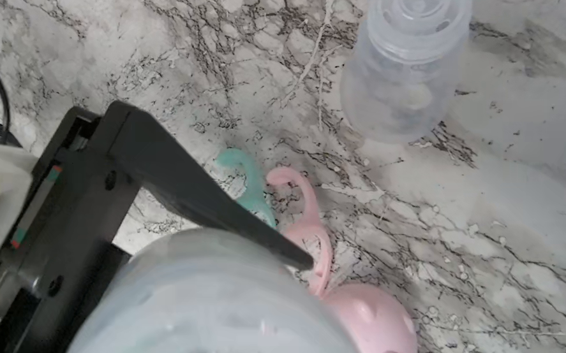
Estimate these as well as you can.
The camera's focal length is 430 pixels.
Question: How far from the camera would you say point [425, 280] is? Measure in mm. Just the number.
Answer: 358

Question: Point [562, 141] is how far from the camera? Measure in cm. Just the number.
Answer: 37.4

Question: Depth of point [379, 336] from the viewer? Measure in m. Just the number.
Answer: 0.304

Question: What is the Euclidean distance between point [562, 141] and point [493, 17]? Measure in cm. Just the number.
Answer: 10.6

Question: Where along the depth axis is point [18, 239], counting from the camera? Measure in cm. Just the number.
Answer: 13.2

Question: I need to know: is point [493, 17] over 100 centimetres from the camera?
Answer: no

